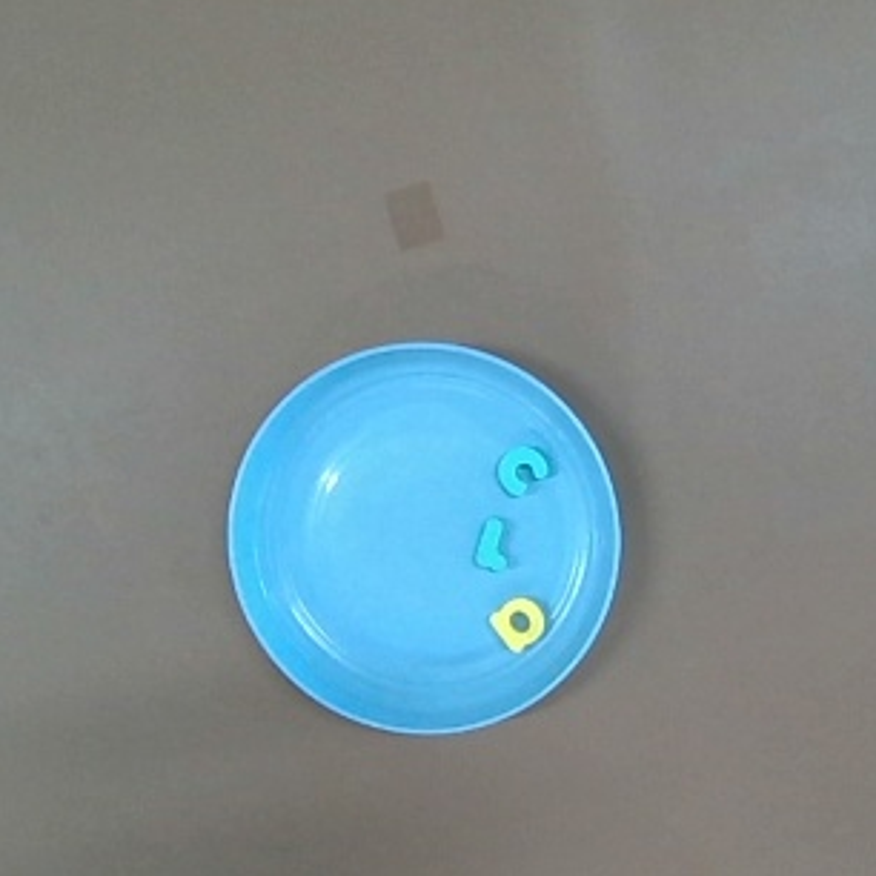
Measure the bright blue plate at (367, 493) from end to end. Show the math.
True span ≈ 19.5 cm
Endpoints: (230, 539), (619, 539)
Span in the image = 619 − 230 = 389 px
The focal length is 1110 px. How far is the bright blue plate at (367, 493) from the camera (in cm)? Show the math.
Distance = focal length × true span ÷ span in the image = 1110 × 19.5 ÷ 389 = 55.6 cm
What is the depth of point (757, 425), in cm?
56.6
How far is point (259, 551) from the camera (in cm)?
56.2
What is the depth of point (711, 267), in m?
0.556
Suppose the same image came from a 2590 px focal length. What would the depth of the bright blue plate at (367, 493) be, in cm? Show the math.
Distance = focal length × true span ÷ span in the image = 2590 × 19.5 ÷ 389 = 129.8 cm
